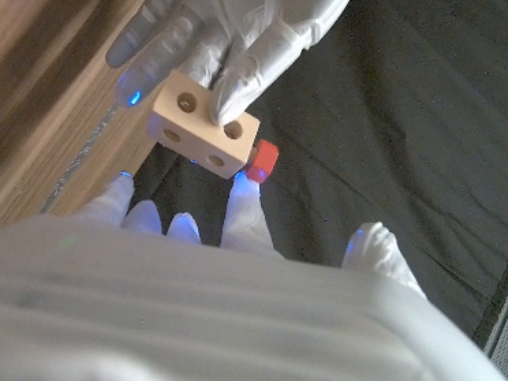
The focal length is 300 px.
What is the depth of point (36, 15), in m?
0.191
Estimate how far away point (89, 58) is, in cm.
26.4
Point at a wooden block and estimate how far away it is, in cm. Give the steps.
Position in the image: (180, 129)
Edge pixels: (156, 99), (249, 156)
Apparent size = √((249 − 156)² + (156 − 99)²) = 109 px
Actual size ≈ 6.5 cm
Depth = focal length × actual size ÷ apparent size = 300 × 6.5 ÷ 109 = 17.9 cm
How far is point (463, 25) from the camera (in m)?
0.741
